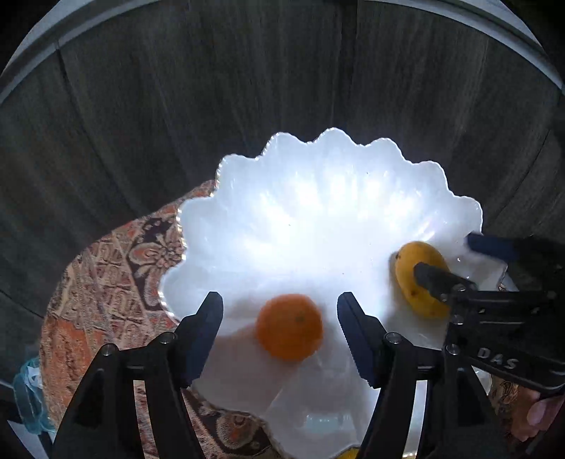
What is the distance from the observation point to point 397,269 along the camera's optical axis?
169 mm

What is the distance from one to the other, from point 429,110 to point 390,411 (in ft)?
1.22

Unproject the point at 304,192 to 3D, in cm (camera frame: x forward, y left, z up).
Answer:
(21.8, -2.5, 4.9)

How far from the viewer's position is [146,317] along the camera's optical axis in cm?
17.0

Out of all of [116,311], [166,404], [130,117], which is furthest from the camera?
[130,117]

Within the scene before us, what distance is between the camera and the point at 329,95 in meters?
0.38

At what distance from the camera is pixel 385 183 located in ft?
0.70

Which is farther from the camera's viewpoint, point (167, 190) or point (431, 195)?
point (167, 190)

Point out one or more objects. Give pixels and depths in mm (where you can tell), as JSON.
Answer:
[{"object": "orange", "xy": [289, 326], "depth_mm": 122}, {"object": "yellow fruit", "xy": [348, 453]}, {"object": "white scalloped bowl", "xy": [317, 184], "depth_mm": 221}]

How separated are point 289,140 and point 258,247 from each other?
0.11 m

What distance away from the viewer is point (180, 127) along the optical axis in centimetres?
26.4

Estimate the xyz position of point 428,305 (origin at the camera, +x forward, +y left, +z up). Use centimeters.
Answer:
(14.4, -12.3, -5.4)

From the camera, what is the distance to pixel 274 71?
0.907 ft

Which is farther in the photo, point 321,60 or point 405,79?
point 321,60

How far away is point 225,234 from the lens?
0.17 meters

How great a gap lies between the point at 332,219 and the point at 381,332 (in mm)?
153

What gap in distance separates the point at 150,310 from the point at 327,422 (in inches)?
7.03

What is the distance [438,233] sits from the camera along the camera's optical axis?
0.18 metres
